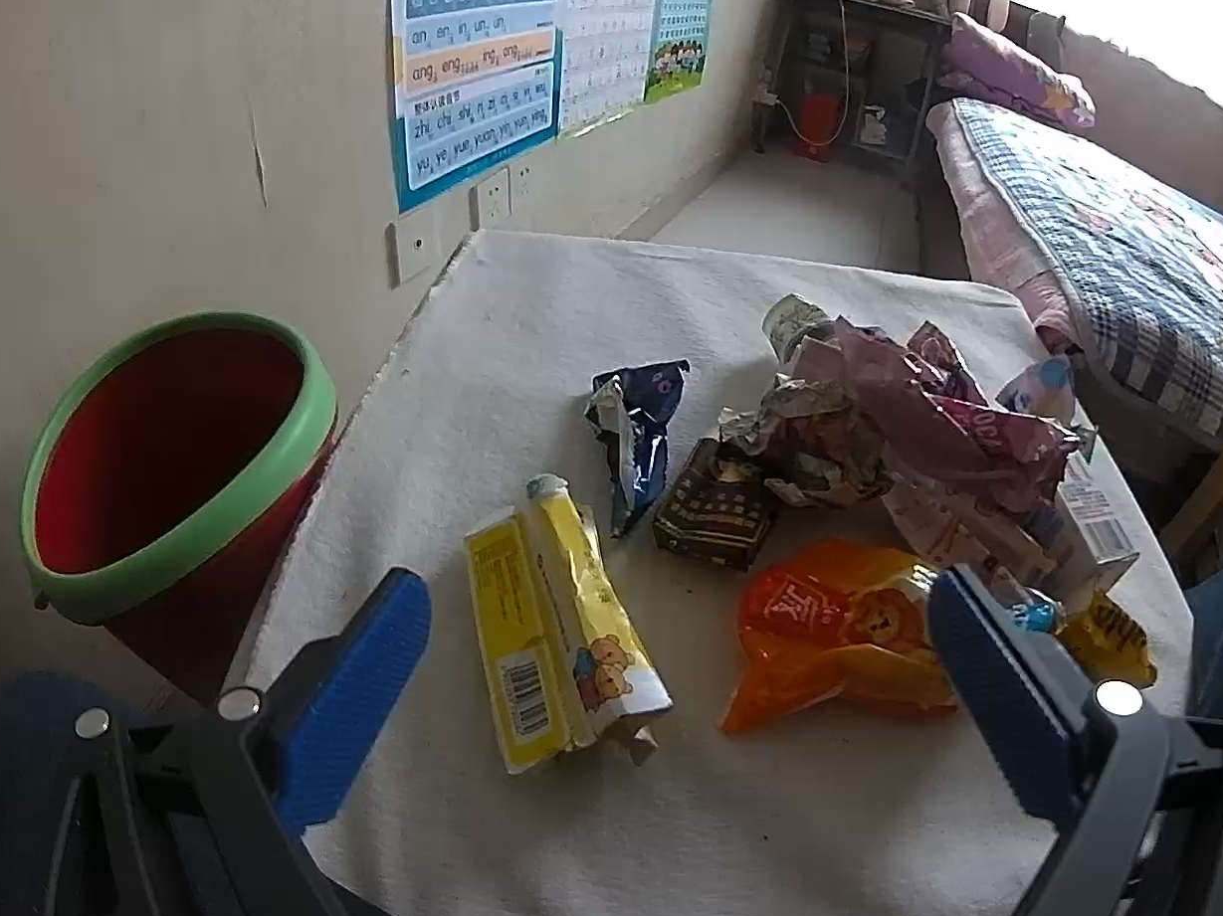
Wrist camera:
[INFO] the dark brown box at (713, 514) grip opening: 5.3 centimeters
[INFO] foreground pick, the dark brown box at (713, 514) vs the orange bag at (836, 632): the orange bag
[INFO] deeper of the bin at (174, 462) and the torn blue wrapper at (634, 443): the bin
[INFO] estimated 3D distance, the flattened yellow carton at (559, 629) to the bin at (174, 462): 38.7 centimeters
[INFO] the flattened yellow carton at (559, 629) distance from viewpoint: 20.9 centimeters
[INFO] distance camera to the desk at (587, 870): 17.2 centimeters
